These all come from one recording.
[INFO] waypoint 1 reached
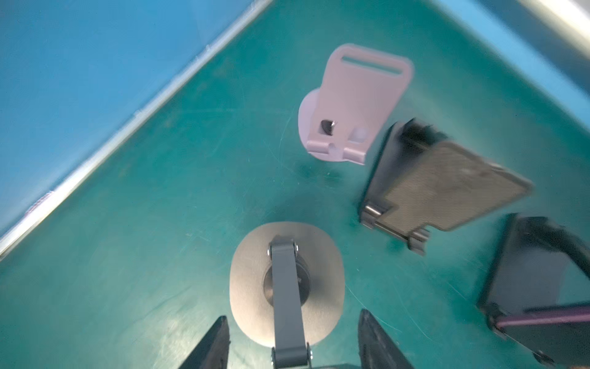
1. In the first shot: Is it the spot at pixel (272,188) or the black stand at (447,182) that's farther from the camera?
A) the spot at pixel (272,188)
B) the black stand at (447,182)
A) the spot at pixel (272,188)
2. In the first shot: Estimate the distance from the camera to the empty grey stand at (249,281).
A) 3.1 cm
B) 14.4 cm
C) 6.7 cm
B) 14.4 cm
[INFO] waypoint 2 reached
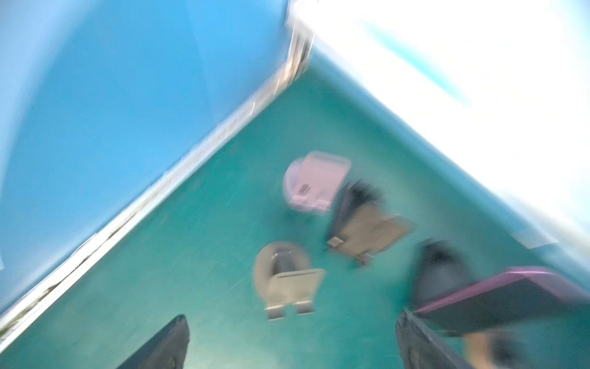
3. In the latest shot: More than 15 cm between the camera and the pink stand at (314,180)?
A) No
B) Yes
B) Yes
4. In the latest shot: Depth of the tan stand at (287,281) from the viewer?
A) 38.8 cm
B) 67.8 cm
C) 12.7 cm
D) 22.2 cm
D) 22.2 cm
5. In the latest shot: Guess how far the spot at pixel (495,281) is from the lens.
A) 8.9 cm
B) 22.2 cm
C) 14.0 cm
B) 22.2 cm
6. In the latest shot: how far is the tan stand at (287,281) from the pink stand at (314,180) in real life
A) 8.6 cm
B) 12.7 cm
B) 12.7 cm
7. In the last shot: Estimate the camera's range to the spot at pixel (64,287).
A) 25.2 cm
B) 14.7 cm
A) 25.2 cm
